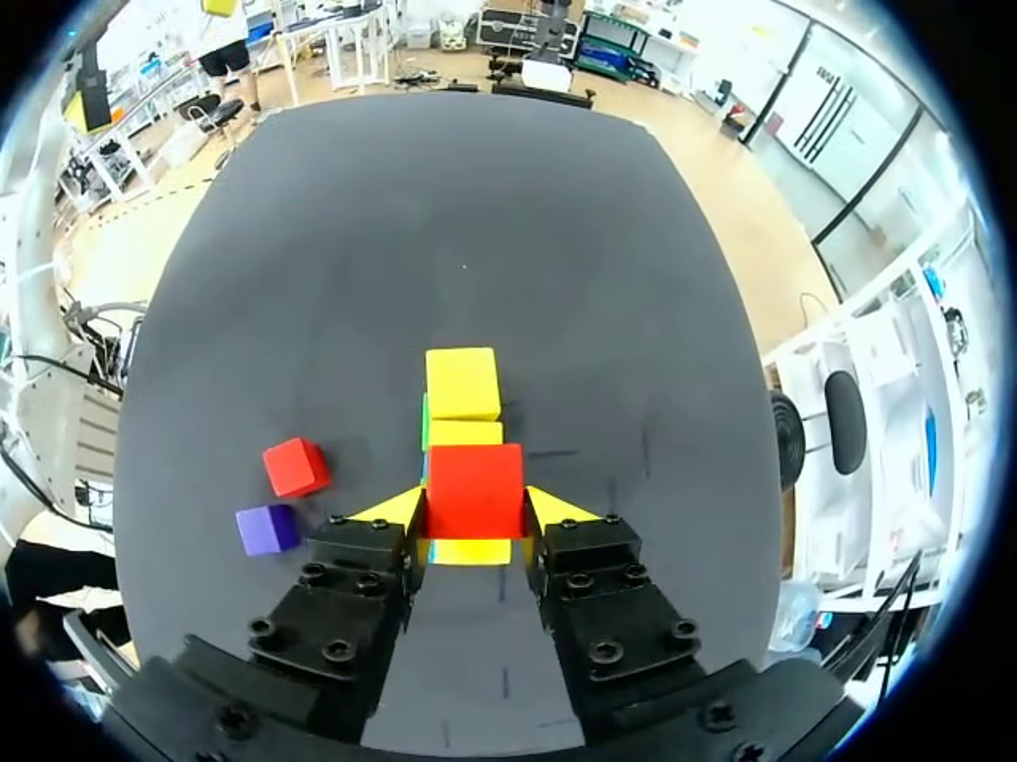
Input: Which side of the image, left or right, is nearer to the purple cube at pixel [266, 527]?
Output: Left
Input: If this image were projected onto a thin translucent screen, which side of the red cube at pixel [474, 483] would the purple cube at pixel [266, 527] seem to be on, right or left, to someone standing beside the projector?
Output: Left
